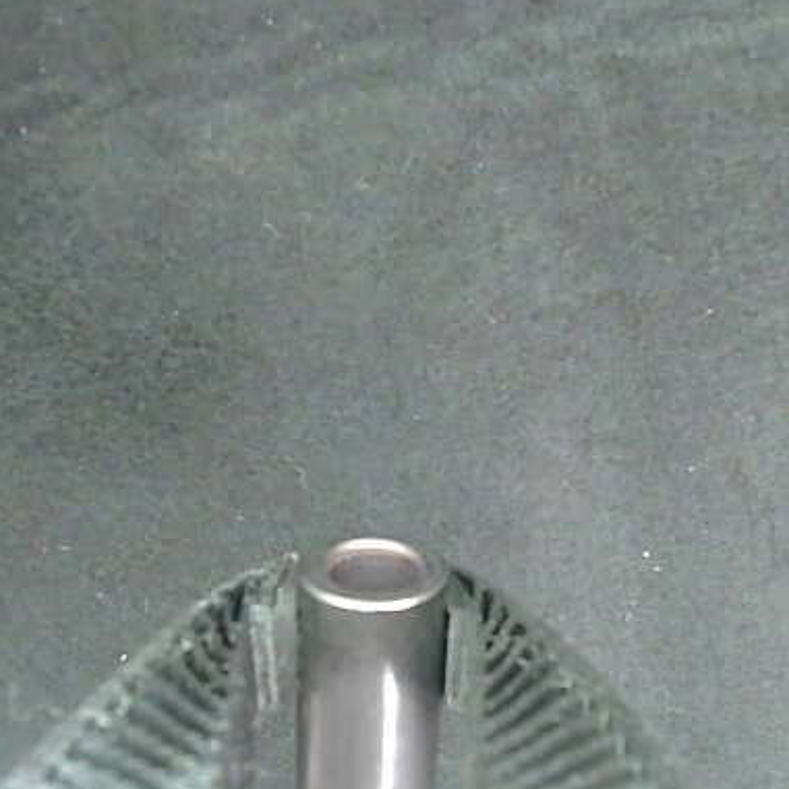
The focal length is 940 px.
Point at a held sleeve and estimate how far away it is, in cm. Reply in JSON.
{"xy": [367, 725], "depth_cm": 12.1}
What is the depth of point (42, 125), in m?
0.18
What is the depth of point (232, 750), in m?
0.10
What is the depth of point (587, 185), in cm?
18.0
